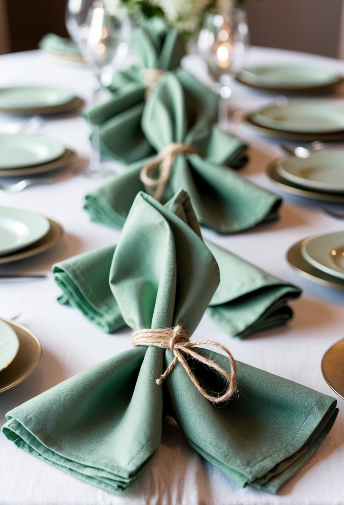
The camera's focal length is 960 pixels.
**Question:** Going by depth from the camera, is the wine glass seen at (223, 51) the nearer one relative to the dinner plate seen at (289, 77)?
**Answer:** Yes.

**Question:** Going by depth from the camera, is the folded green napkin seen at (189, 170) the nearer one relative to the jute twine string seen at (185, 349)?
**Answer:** No.

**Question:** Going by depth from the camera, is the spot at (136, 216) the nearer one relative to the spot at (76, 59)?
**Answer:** Yes.

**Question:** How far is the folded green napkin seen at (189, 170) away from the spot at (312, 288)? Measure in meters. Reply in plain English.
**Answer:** The folded green napkin seen at (189, 170) and the spot at (312, 288) are 0.30 m apart.

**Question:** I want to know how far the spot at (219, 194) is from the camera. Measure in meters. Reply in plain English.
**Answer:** The estimated depth of the spot at (219, 194) from the camera is 1.41 m.

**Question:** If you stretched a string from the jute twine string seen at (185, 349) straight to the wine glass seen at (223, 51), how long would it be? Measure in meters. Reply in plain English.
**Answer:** The jute twine string seen at (185, 349) and the wine glass seen at (223, 51) are 0.85 m apart.

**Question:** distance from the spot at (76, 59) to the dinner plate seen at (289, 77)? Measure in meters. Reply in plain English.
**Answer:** The spot at (76, 59) and the dinner plate seen at (289, 77) sit about 0.51 m from each other.

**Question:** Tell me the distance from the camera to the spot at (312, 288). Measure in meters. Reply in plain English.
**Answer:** Relative to the camera, the spot at (312, 288) sits at a depth of 1.23 m.

